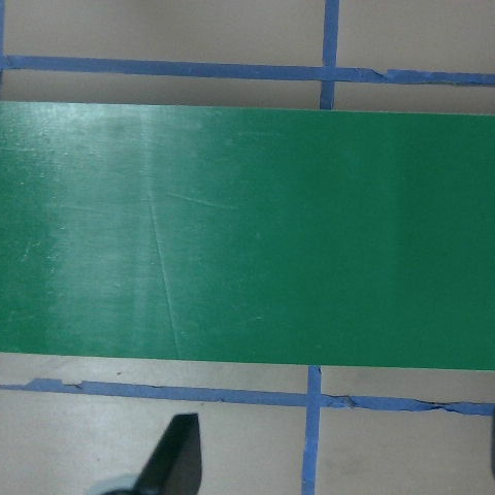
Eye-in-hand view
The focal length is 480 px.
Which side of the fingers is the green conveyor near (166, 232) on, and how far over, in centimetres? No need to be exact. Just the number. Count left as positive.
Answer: 10
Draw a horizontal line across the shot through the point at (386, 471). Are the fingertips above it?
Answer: yes
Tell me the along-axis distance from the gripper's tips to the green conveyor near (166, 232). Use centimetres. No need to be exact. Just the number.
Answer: 13
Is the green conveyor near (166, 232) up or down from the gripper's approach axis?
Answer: up
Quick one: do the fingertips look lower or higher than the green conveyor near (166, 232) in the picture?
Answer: lower
